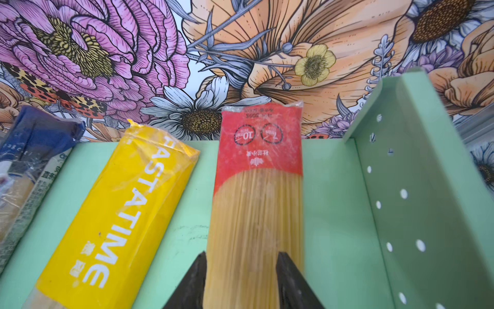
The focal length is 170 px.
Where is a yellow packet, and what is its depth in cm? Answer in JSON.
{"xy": [96, 268], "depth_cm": 13.6}
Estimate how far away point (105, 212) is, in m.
0.15
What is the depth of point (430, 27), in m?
0.23
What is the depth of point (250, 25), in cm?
23.5
